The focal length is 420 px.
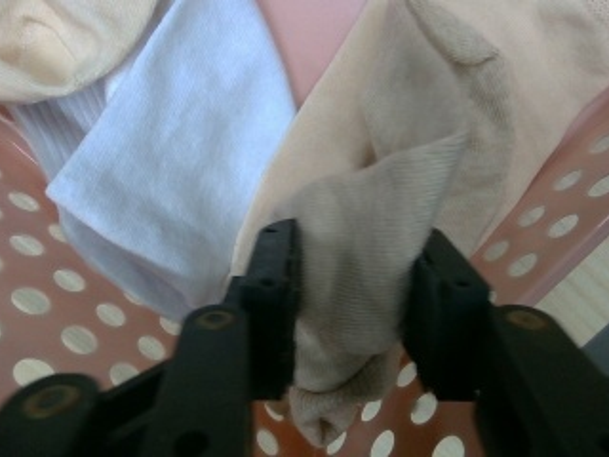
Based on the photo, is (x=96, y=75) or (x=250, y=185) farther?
(x=250, y=185)

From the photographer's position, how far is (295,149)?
13.9 cm

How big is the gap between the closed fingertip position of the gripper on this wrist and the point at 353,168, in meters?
0.038

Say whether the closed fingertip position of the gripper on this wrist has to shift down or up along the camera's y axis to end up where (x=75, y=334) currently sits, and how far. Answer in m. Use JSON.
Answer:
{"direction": "down", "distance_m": 0.020}

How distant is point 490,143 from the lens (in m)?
0.131

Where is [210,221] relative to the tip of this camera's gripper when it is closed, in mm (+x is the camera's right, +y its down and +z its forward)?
(-41, -9, 23)

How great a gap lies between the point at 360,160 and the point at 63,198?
0.292ft

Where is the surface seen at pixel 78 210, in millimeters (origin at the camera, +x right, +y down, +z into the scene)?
(-61, -5, 113)

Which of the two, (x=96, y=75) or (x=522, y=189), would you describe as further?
(x=522, y=189)

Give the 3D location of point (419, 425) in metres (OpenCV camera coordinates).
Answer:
(0.028, 0.049, 0.101)

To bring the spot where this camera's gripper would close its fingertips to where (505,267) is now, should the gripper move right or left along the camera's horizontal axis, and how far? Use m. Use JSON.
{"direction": "right", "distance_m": 0.048}

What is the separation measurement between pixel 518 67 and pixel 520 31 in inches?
0.46

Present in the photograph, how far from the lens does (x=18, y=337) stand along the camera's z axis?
93 mm

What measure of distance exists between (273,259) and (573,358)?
5.3cm

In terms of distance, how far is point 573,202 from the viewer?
115 millimetres

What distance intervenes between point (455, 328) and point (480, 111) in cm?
8.5

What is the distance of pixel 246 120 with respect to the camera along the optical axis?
135 mm

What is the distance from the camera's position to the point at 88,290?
12.1cm

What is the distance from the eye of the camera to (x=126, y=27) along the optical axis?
116mm

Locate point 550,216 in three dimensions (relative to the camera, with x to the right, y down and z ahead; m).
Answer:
(0.072, -0.004, 0.120)

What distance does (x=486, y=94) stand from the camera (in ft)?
0.425

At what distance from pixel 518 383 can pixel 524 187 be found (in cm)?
10.0

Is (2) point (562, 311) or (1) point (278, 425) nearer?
(1) point (278, 425)

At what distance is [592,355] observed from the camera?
0.264 feet

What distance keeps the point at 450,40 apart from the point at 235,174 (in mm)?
80
